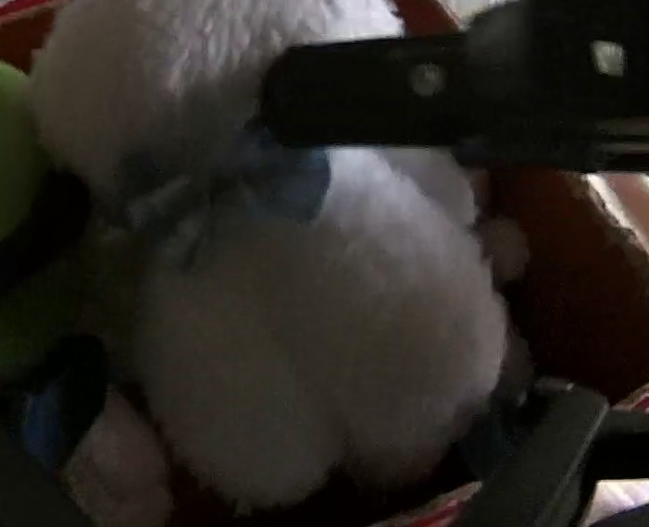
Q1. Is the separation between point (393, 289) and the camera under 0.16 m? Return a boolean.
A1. true

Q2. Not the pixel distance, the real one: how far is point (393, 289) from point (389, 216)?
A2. about 13 mm

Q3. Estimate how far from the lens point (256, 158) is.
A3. about 112 mm

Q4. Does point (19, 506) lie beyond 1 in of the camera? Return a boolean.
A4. true

